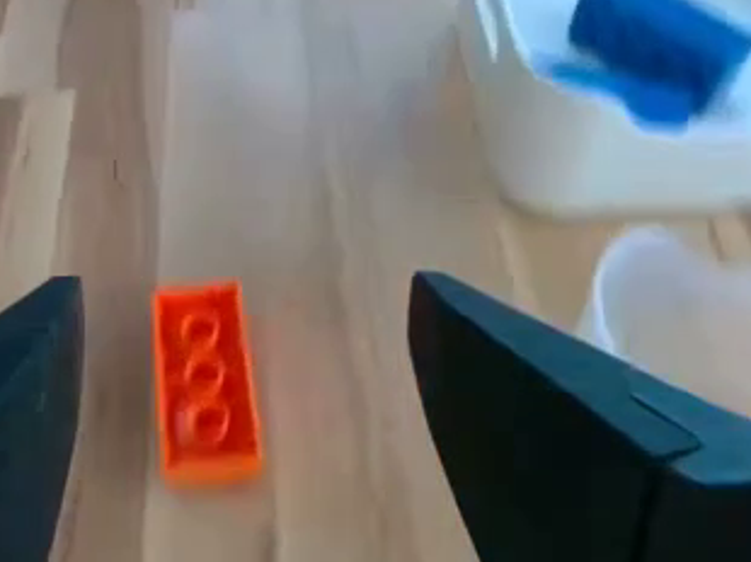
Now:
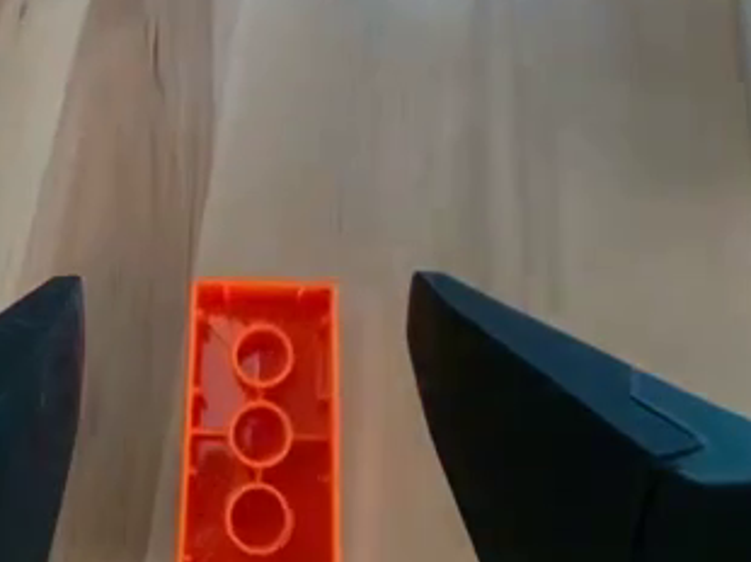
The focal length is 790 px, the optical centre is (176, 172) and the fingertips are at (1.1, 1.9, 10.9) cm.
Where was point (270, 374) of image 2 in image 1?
[206, 341]
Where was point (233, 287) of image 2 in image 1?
[178, 290]
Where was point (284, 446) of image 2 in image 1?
[219, 379]
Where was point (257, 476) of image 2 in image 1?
[206, 399]
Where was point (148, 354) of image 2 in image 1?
[132, 356]
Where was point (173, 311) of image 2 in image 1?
[145, 326]
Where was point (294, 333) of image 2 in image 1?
[217, 314]
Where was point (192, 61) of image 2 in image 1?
[139, 171]
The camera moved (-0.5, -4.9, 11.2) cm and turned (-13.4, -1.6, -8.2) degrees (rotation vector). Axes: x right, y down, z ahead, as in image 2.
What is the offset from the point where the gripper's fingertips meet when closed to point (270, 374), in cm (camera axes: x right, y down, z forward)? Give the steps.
Match in image 1: (206, 341)
Lens distortion: small
With the camera's turn undone = (206, 341) rotated by (13.4, 1.6, 8.2) degrees = (216, 158)
Parallax in y = 158 − 374 = -216 px
Pixels from centre = 158 − 172 = -14 px
Depth = (focal length × move down − pixels from centre × move ahead) / parallax = (790 × (-4.9) − (-14) × 11.2) / (-216) = (-3871 − (-156.8)) / (-216) = -3714.2 / (-216) = 17.2 cm
Right of the camera = (x − centre x) × depth / focal length = (270 − 176) × 17.2 / 790 = 2.0 cm
Down from the camera = (y − centre y) × depth / focal length = (374 − 172) × 17.2 / 790 = 4.4 cm
Offset = (right, down, depth) − fingertips = (2.0, 4.4, 17.2) − (1.1, 1.9, 10.9) = (0.9, 2.5, 6.3) cm
Between the fingers? no
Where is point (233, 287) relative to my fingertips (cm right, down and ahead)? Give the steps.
Match in image 1: (178, 290)
Lens distortion: small
With the camera's turn undone = (178, 290) rotated by (13.4, 1.6, 8.2) degrees = (196, 105)
Parallax in y = 105 − 287 = -182 px
Pixels from centre = 105 − 172 = -67 px
Depth = (focal length × move down − pixels from centre × move ahead) / parallax = (790 × (-4.9) − (-67) × 11.2) / (-182) = (-3871 − (-750.4)) / (-182) = -3120.6 / (-182) = 17.1 cm
Right of the camera = (x − centre x) × depth / focal length = (233 − 176) × 17.1 / 790 = 1.2 cm
Down from the camera = (y − centre y) × depth / focal length = (287 − 172) × 17.1 / 790 = 2.5 cm
Offset = (right, down, depth) − fingertips = (1.2, 2.5, 17.1) − (1.1, 1.9, 10.9) = (0.1, 0.6, 6.2) cm
Between the fingers? no
